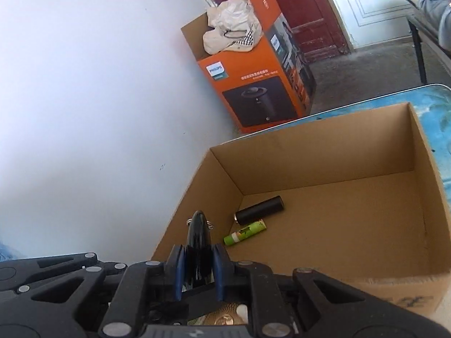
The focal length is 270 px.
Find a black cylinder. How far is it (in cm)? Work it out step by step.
Pixel: (247, 215)
Edges: (236, 220), (282, 201)
Apparent span = √((282 − 236)² + (220 − 201)²) = 50 px
Actual span ≈ 8.3 cm
Distance = focal length × actual span / apparent span = 270 × 8.3 / 50 = 44.8 cm
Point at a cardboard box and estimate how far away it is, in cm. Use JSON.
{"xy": [265, 86], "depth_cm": 130.6}
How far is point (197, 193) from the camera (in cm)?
40.7
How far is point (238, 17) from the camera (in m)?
1.193
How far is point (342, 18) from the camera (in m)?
1.435
